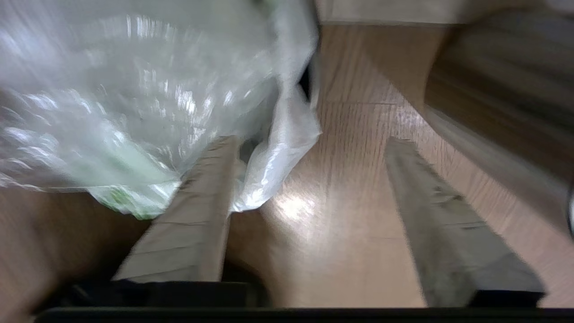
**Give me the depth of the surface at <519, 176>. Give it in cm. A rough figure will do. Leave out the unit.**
31

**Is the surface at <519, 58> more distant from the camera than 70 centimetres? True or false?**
false

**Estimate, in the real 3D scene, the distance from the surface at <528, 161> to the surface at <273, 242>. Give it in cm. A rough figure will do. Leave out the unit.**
50

